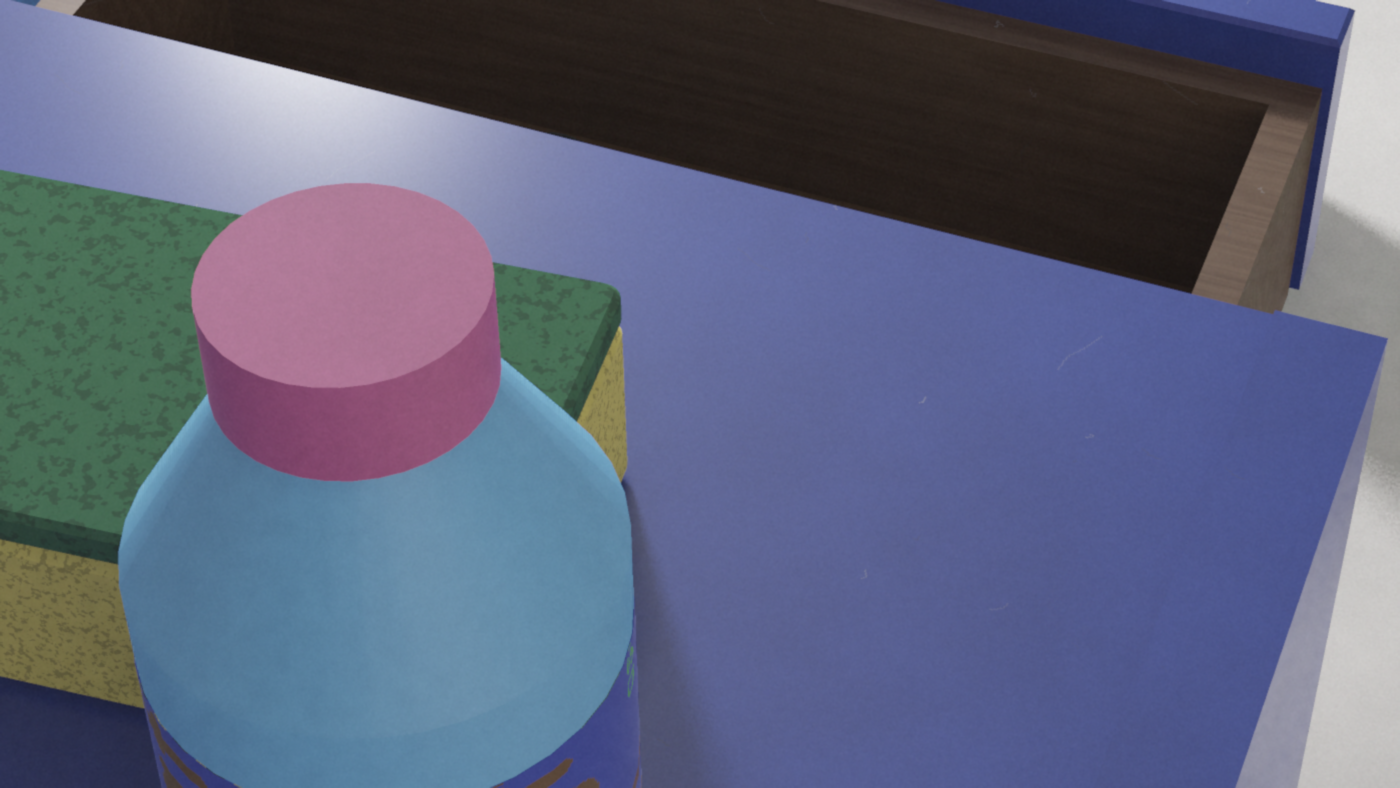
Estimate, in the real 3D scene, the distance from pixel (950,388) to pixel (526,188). around 82 millimetres
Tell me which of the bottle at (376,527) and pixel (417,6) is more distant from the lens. pixel (417,6)
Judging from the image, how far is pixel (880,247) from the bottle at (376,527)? around 198 millimetres
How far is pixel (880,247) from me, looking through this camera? around 493 millimetres
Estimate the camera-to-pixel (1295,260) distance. around 598 millimetres
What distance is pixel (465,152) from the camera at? around 511 millimetres
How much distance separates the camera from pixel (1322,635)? around 510 millimetres
